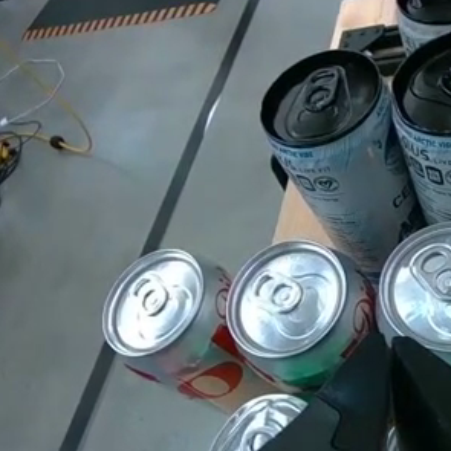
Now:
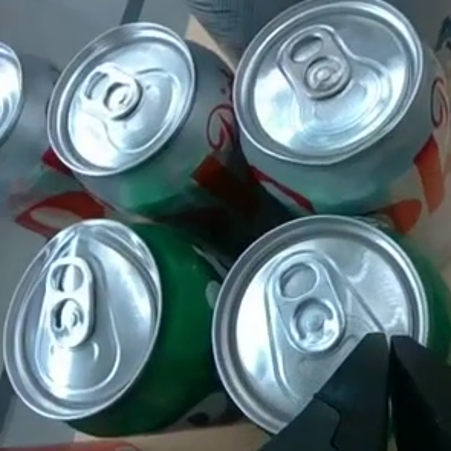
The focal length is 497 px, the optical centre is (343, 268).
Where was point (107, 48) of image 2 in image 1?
[269, 256]
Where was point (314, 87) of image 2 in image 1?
[443, 292]
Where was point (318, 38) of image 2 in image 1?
[442, 255]
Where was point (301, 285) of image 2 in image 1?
out of view
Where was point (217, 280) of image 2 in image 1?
hidden
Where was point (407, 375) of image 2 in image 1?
on the gripper
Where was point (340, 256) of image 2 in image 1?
out of view
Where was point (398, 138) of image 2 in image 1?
out of view
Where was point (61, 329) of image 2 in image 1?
out of view
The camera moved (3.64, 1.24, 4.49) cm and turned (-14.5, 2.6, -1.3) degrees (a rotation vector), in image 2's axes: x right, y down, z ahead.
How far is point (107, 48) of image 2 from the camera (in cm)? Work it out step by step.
In image 1: (269, 256)
Lens distortion: small
Corrected for the turn = (269, 256) rotated by (14.5, -2.6, 1.3) degrees = (244, 124)
Shift in x = 244 - 107 = 137 px
Pixels from centre = 244 - 343 = -99 px
Depth = (focal length * move right - pixels from centre * move ahead) / shift = (497 * 3.64 - (-99) * 4.49) / 137 = (1809.08 - (-444.51)) / 137 = 2253.59 / 137 = 16.4 cm
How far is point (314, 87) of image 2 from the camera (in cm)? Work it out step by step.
In image 1: (443, 292)
Lens distortion: small
Corrected for the turn = (443, 292) rotated by (14.5, -2.6, 1.3) degrees = (422, 167)
Shift in x = 422 - 314 = 108 px
Pixels from centre = 422 - 343 = 79 px
Depth = (focal length * move right - pixels from centre * move ahead) / shift = (497 * 3.64 - 79 * 4.49) / 108 = (1809.08 - 354.71) / 108 = 1454.37 / 108 = 13.5 cm
